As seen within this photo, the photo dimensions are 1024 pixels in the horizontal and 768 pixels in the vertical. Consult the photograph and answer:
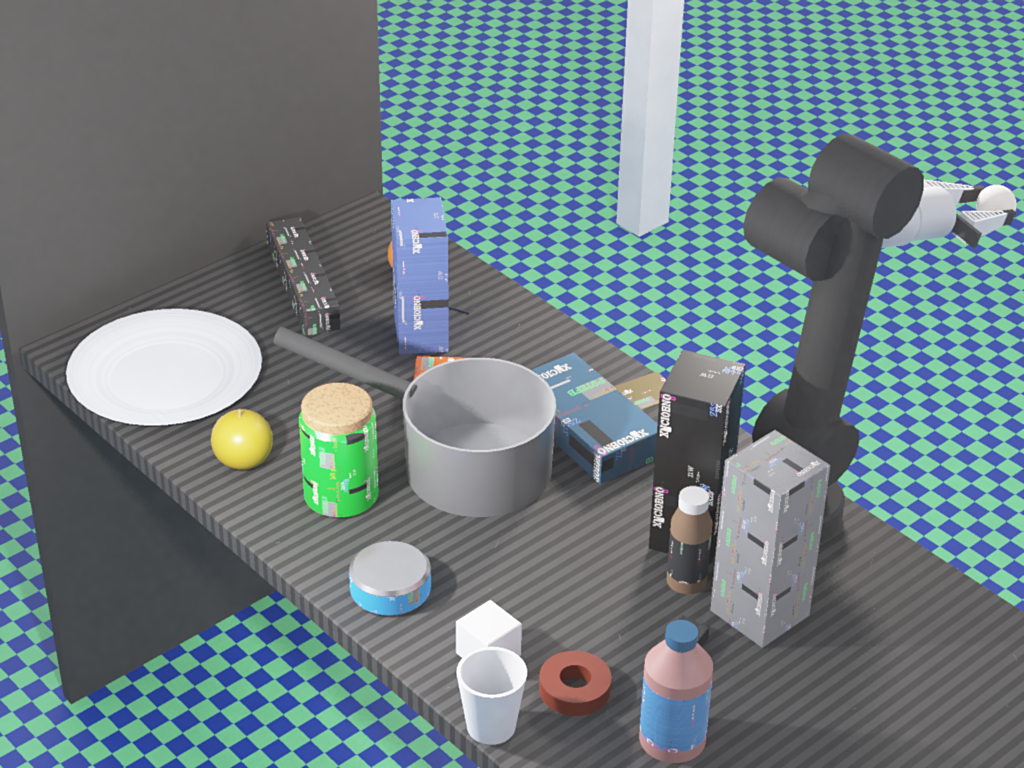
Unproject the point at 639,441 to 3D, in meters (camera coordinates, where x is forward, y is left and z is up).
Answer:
(2.292, -0.144, -0.065)

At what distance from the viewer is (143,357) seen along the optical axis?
2.464 metres

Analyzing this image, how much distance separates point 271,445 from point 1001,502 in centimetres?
140.6

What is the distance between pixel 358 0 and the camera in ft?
8.504

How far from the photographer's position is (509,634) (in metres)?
2.041

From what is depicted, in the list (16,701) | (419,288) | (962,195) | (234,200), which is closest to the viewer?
(962,195)

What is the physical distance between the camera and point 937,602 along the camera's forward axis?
2.146 meters

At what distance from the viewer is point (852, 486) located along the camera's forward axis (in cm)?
325.1

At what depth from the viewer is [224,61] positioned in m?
2.490

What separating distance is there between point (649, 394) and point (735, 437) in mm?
282

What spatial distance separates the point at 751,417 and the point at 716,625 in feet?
4.276

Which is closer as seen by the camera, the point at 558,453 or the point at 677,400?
the point at 677,400

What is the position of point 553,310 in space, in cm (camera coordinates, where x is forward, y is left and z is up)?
(256.0, -5.2, 9.3)

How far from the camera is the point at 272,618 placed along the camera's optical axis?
117.90 inches

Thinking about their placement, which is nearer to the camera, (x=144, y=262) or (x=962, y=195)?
(x=962, y=195)

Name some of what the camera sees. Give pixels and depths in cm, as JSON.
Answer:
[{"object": "can", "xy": [390, 578], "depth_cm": 211.3}, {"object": "cup", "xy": [491, 692], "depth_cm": 200.1}]

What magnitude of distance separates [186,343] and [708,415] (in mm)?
734

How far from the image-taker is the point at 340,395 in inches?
86.59
